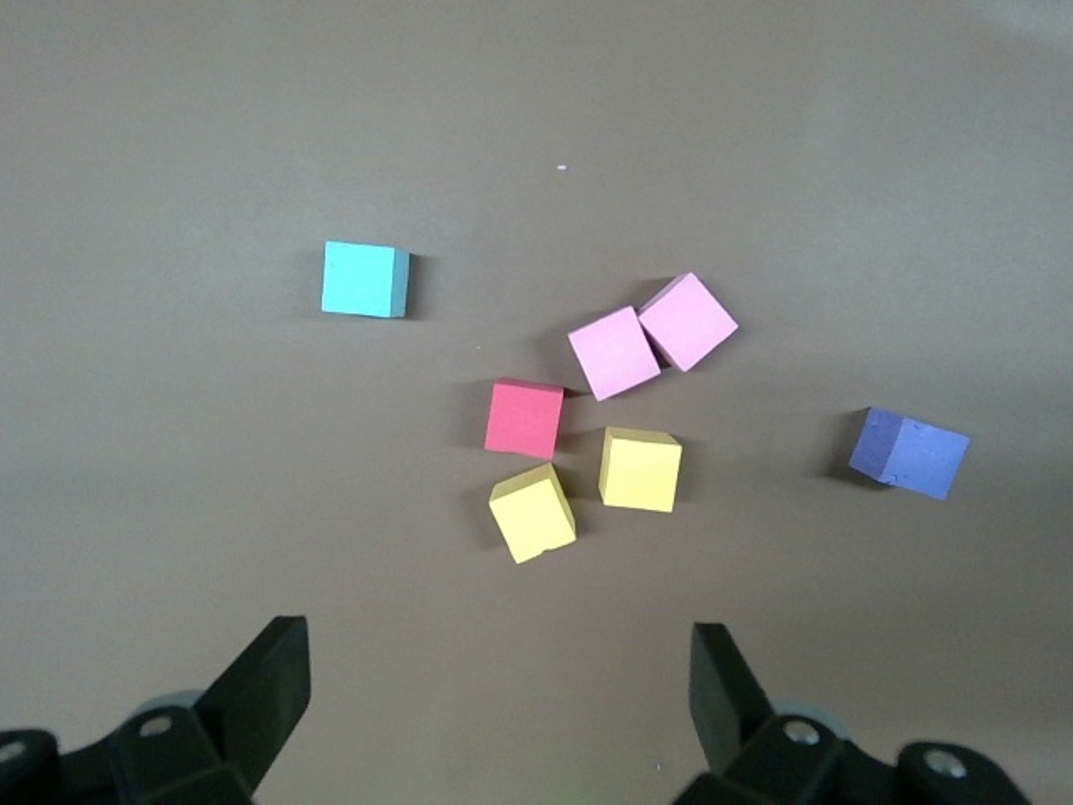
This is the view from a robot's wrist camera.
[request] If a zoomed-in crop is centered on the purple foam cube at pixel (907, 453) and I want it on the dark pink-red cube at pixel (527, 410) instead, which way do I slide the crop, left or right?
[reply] left
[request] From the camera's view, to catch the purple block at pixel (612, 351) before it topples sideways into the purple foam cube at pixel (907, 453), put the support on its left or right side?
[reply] right
